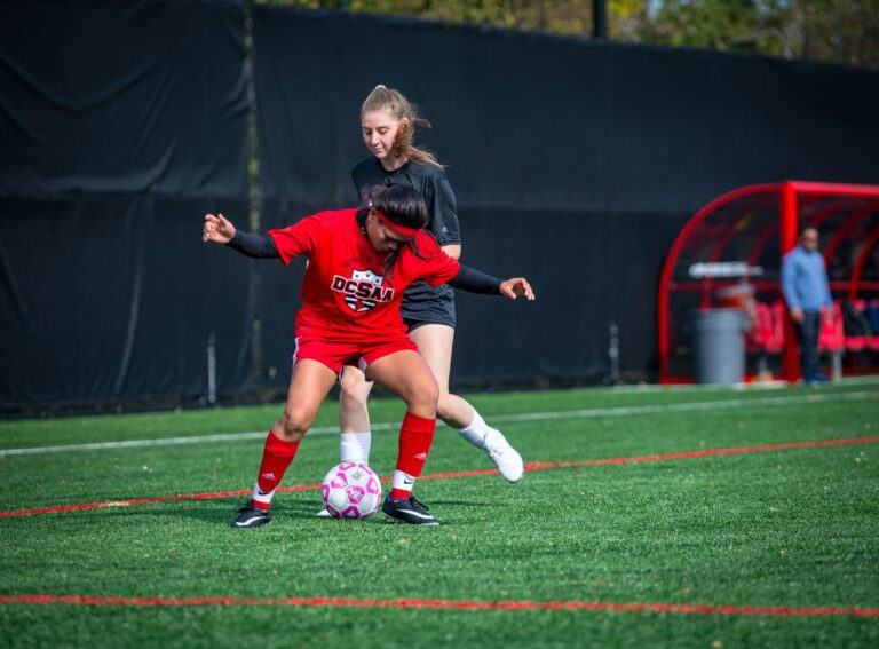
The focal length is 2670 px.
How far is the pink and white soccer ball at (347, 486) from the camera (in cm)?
1298.4
